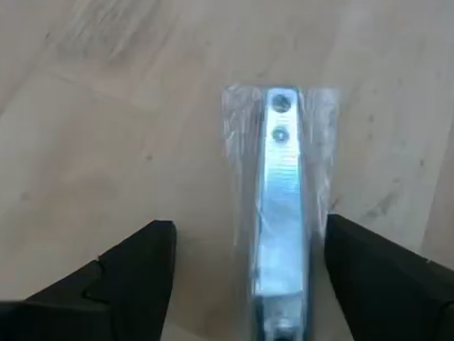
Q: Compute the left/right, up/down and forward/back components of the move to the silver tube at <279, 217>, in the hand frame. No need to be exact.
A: Head 1 cm to the right, 1 cm up and 1 cm back.
